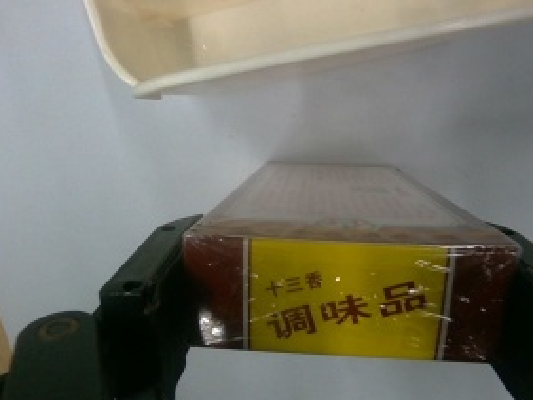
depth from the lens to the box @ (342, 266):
72 millimetres.
